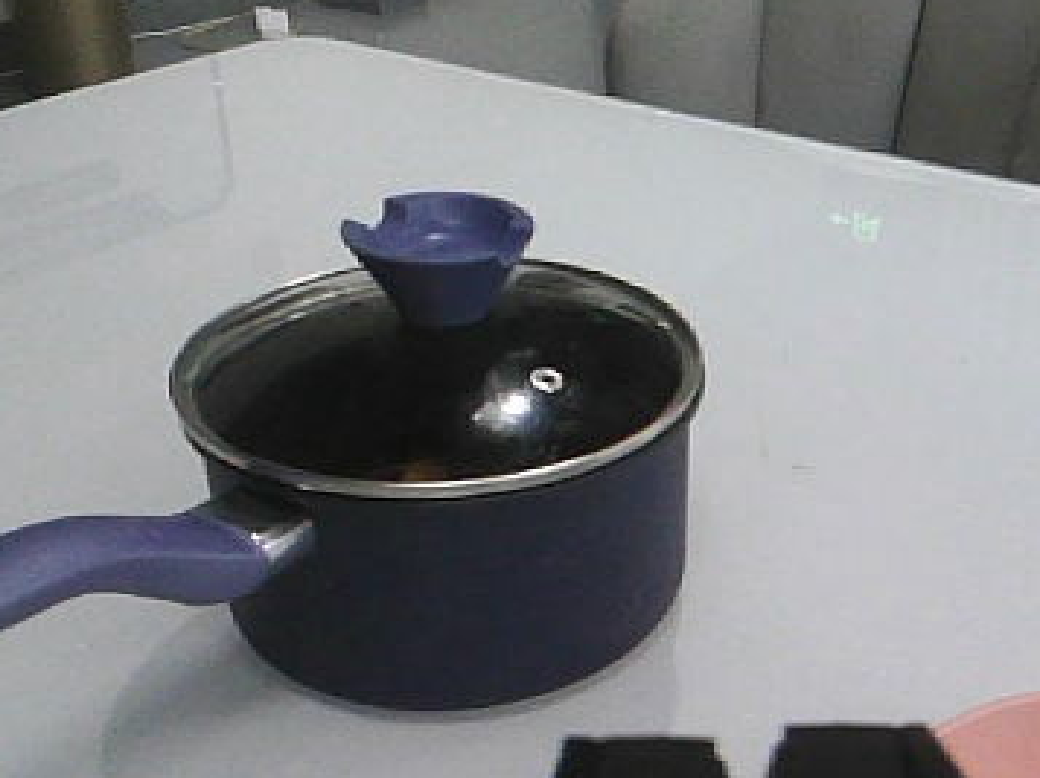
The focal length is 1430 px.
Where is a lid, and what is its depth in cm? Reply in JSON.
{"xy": [578, 333], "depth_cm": 51.2}
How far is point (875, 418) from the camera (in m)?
0.637
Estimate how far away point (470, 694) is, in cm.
45.0
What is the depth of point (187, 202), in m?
0.848
